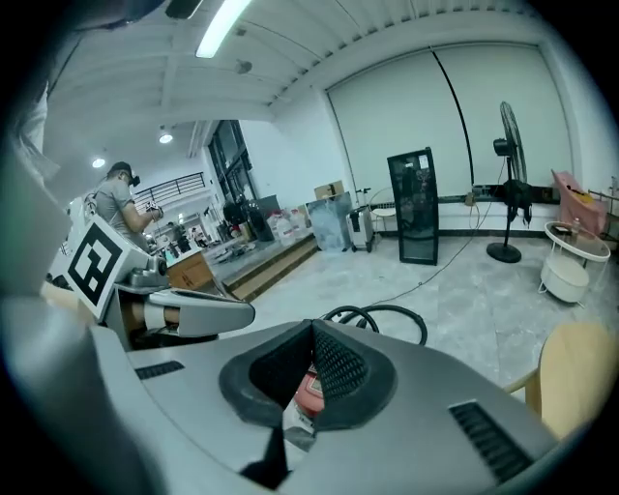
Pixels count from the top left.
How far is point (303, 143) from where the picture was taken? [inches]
Approximately 91.1 inches.
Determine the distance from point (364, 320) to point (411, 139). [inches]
Approximately 91.7 inches.
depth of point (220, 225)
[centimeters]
Approximately 618.6 centimeters.
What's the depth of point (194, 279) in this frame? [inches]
Approximately 51.5 inches.
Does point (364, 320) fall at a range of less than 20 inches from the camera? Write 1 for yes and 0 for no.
0
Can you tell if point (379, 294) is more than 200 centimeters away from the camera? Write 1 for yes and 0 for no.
0
